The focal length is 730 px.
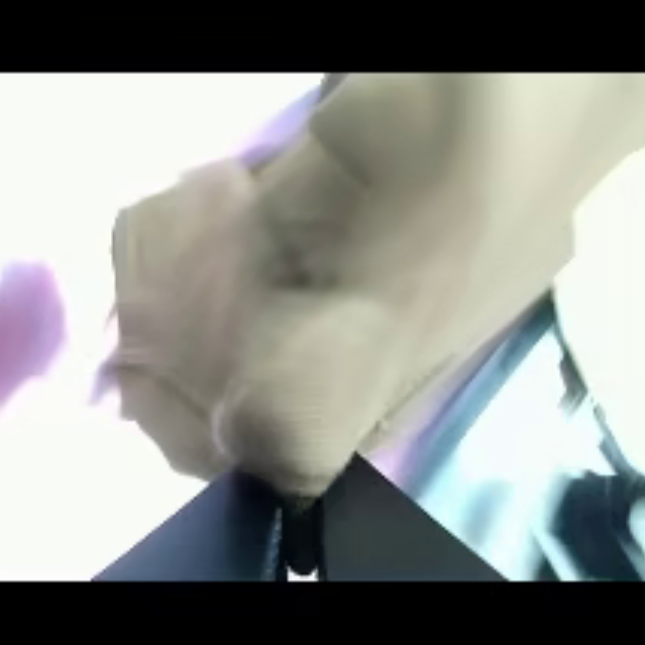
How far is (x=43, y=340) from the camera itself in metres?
0.48

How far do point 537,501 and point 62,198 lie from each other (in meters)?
0.57

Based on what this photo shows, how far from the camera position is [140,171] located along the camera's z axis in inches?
21.39

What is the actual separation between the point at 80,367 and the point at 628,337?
2.196 ft

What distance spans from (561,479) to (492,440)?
0.10 m

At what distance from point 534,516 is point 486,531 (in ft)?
0.22

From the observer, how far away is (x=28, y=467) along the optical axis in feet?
1.50

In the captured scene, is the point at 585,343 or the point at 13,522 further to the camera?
the point at 585,343

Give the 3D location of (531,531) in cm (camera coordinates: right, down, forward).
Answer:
(21.7, 21.8, 76.0)

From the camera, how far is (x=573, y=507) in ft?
2.60

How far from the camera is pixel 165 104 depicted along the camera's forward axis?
56.4 centimetres

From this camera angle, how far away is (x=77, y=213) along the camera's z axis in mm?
506

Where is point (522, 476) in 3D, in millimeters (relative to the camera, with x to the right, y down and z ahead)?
(217, 168, 794)

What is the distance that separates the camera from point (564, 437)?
2.819 ft

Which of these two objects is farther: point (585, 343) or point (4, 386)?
point (585, 343)

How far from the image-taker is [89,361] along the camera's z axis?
49.6cm

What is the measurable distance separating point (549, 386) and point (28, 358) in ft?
1.99

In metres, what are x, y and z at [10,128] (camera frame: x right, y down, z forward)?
(-0.209, -0.130, 0.483)

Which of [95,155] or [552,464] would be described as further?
[552,464]

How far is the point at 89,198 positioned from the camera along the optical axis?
0.51 m

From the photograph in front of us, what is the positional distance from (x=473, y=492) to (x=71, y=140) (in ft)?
1.65
